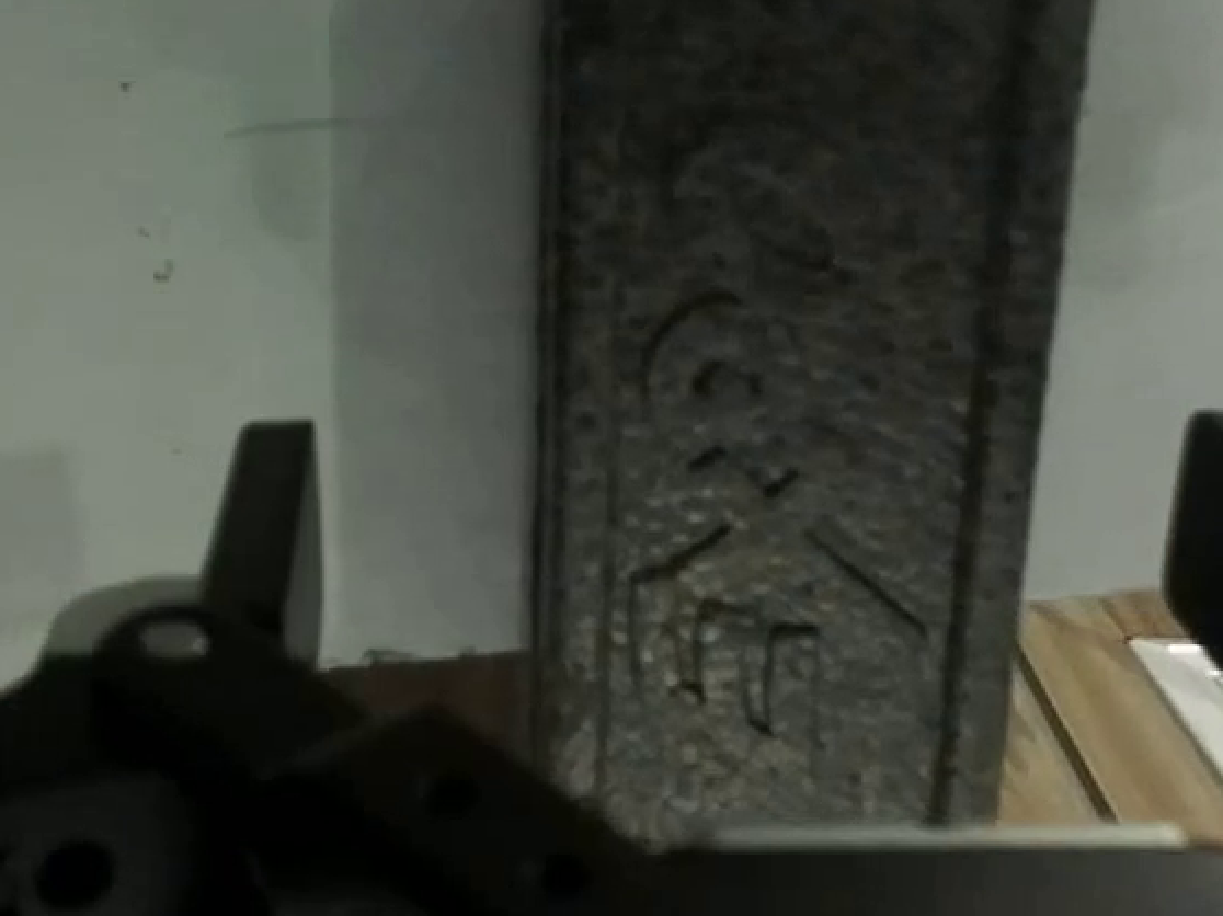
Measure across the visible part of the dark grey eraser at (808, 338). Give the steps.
Actual size ≈ 5.5 cm
Edges: (538, 326), (1050, 350)
Size in the image = √((1050 - 538)² + (350 - 326)²) = 513 px
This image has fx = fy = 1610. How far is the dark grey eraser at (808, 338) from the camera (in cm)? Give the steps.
Distance = focal length · actual size / size in the image = 1610 · 5.5 / 513 = 17.3 cm
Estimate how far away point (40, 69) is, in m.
0.188
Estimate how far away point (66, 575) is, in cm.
20.6
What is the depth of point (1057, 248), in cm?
16.8
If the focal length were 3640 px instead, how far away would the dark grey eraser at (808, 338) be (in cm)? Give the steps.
Distance = focal length · actual size / size in the image = 3640 · 5.5 / 513 = 39.0 cm
